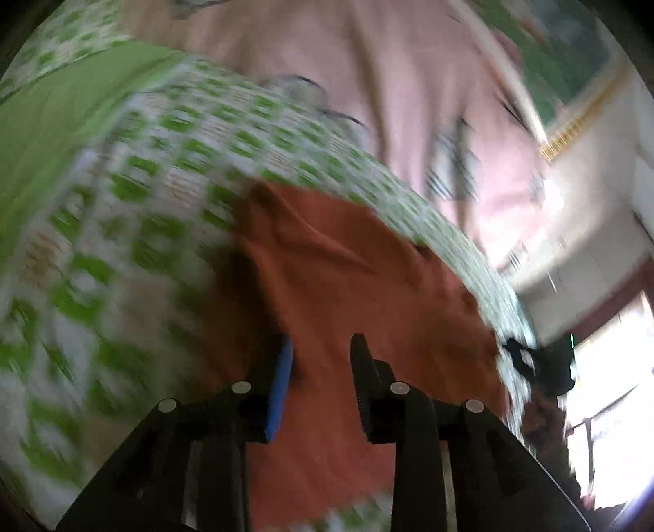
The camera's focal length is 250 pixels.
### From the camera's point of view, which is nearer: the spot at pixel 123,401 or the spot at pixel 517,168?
the spot at pixel 123,401

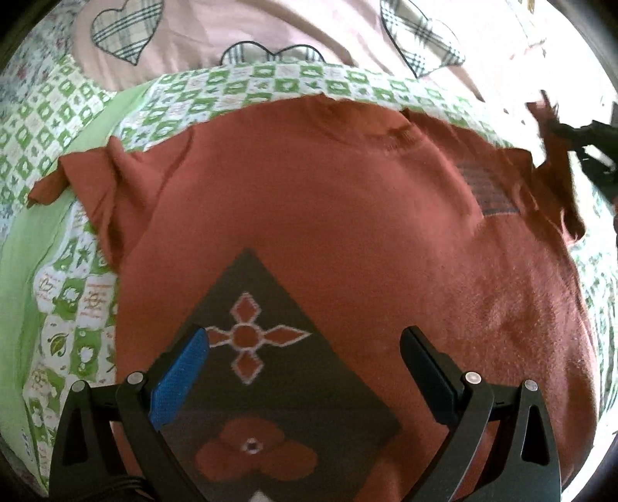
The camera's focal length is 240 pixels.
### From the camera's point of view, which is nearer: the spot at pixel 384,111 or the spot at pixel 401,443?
the spot at pixel 401,443

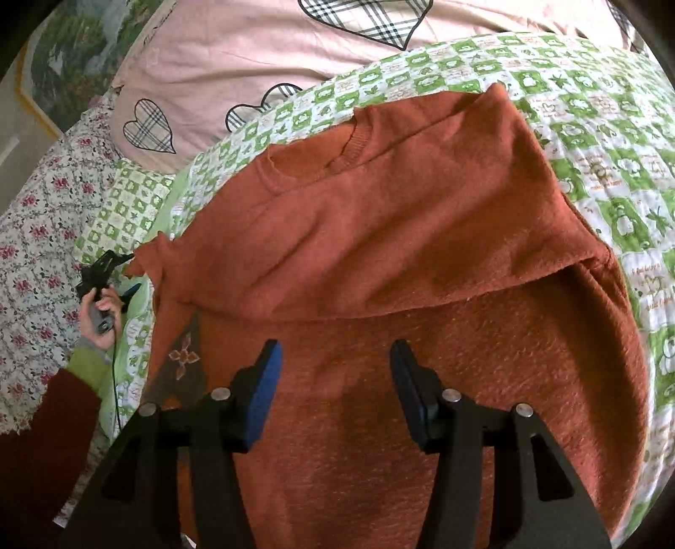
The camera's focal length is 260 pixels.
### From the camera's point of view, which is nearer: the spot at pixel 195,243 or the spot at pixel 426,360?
the spot at pixel 426,360

